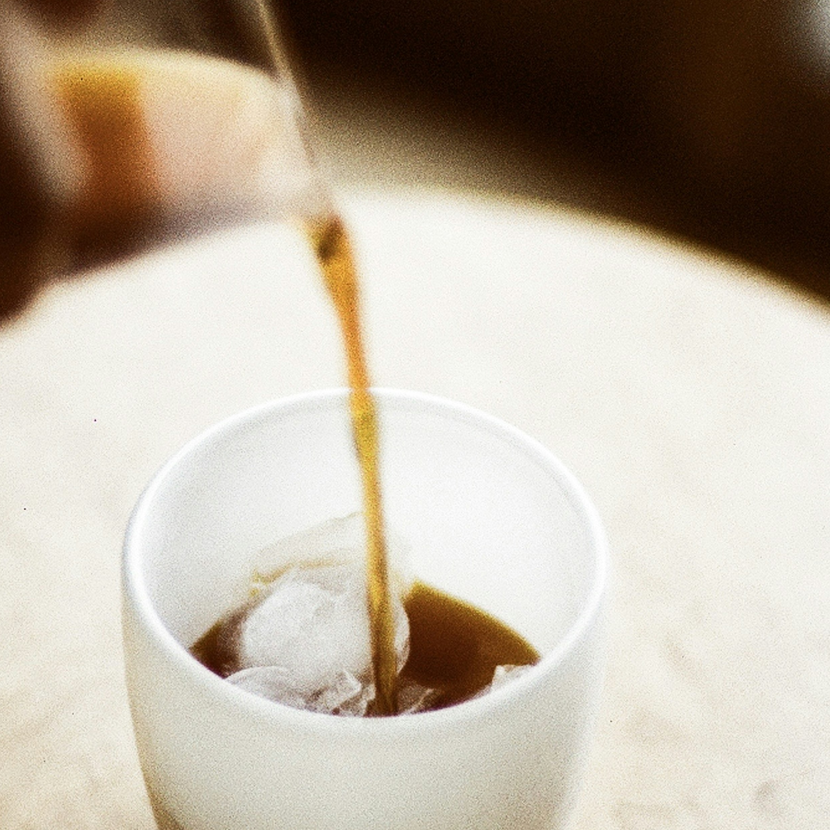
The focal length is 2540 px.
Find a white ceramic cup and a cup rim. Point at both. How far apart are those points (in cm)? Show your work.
White ceramic cup: at (367, 787), depth: about 40.2 cm
Cup rim: at (402, 717), depth: about 39.7 cm
Difference across the image: about 1.3 cm
Depth difference = 40.2 - 39.7 = 0.5 cm
Straight-line distance = sqrt(difference across the image^2 + depth difference^2) = sqrt(1.3^2 + 0.5^2) = 1.4 cm
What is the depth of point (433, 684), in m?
0.452
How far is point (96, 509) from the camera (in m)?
0.531
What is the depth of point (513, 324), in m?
0.586
